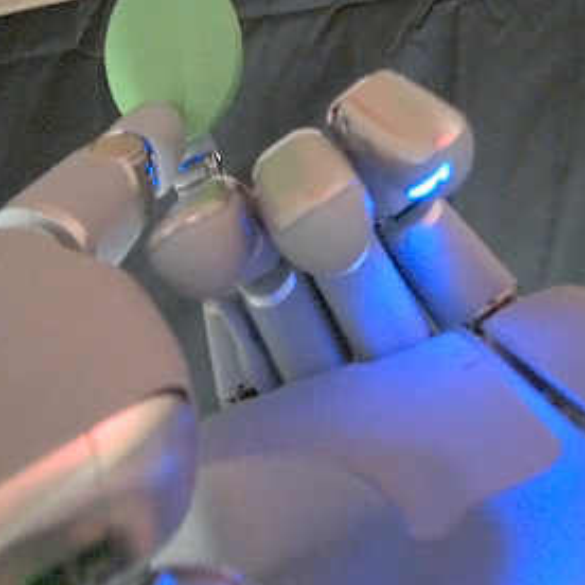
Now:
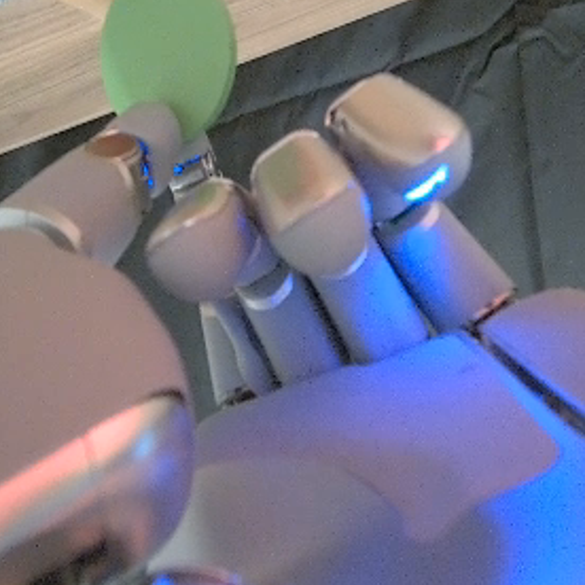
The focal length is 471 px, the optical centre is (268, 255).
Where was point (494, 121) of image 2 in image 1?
[427, 76]
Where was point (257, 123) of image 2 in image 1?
hidden
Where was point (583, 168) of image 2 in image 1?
[502, 132]
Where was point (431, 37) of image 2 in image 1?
out of view
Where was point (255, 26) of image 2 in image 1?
out of view
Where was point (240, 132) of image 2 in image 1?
hidden
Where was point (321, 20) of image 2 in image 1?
out of view
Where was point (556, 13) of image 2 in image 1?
out of view
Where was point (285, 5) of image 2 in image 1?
out of view
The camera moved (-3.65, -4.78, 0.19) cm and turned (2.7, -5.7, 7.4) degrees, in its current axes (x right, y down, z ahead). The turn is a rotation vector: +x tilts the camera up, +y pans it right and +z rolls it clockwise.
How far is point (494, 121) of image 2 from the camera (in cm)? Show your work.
Match in image 1: (427, 76)
Lens distortion: small, but non-square pixels can throw off triangulation
Depth by eye ~ 47.1 cm
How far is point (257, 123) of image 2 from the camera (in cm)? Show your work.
Match in image 1: hidden, so can't triangulate
Depth by eye ~ 53.3 cm
